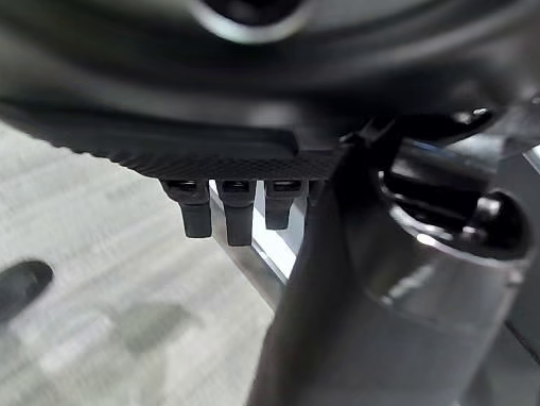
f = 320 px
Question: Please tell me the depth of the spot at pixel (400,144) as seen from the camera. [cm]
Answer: 6.6cm

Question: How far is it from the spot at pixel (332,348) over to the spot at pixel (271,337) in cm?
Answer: 2.8cm

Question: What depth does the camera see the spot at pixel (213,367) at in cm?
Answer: 58.0cm

